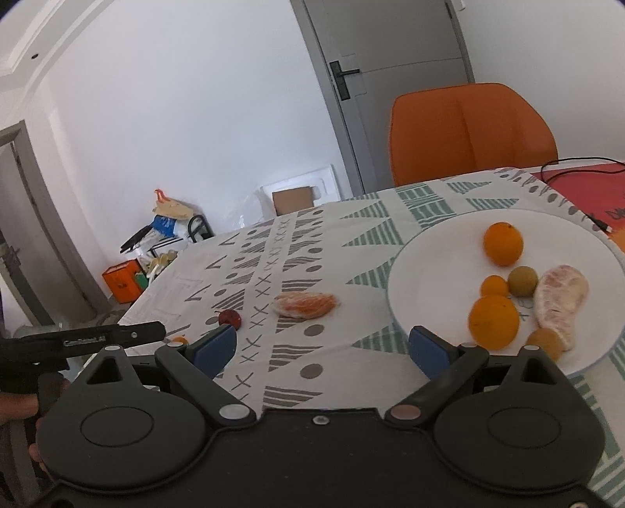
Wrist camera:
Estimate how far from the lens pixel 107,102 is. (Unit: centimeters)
Roughly 146.4 centimeters.
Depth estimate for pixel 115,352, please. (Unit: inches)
Roughly 2.9 inches.
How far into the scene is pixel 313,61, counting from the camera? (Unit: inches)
Roughly 52.5 inches.
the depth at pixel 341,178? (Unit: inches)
Roughly 66.6 inches.
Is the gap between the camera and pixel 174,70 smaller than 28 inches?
No.
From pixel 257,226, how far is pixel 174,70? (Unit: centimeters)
Roughly 161.5 centimeters.
